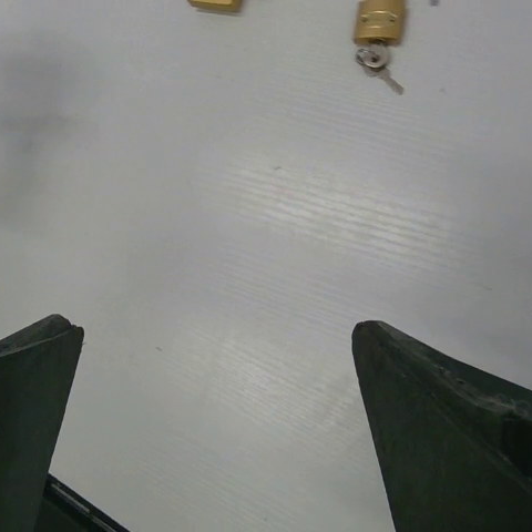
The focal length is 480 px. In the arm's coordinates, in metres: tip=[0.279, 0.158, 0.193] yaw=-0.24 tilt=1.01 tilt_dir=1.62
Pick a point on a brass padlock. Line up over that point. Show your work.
Brass padlock: pixel (371, 27)
Where the gripper would land: (334, 309)
Error right in the picture: about 0.029 m
Error up in the picture: about 0.183 m
Picture right, in the arm's axes = (cos(yaw), sin(yaw)) = (cos(-0.24), sin(-0.24)) = (0.971, -0.238)
Picture up, in the arm's axes = (-sin(yaw), cos(yaw)) = (0.238, 0.971)
Move = error right * picture right + error up * picture up = 0.029 * (0.971, -0.238) + 0.183 * (0.238, 0.971) = (0.072, 0.171) m
Goal = tip + move = (0.279, 0.158) + (0.072, 0.171) = (0.351, 0.329) m
Distance to move = sqrt(0.072^2 + 0.171^2) = 0.186 m
Already lined up (within 0.02 m)? 0.186 >= 0.02, so no
